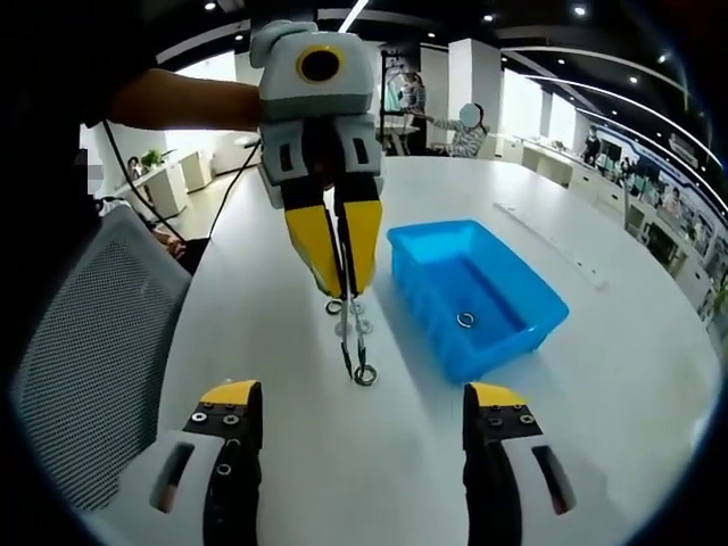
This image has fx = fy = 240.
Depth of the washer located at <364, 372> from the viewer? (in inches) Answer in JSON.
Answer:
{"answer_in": 7.2}
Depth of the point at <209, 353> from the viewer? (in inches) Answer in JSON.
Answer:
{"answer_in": 7.5}
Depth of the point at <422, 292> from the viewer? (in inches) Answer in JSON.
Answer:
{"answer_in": 7.9}
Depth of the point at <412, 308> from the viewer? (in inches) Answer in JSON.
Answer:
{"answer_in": 9.1}
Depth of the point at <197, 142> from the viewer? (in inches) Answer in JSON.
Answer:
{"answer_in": 114.9}
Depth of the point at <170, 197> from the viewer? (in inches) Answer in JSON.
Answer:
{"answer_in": 89.8}
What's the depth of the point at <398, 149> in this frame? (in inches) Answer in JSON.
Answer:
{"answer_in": 85.2}
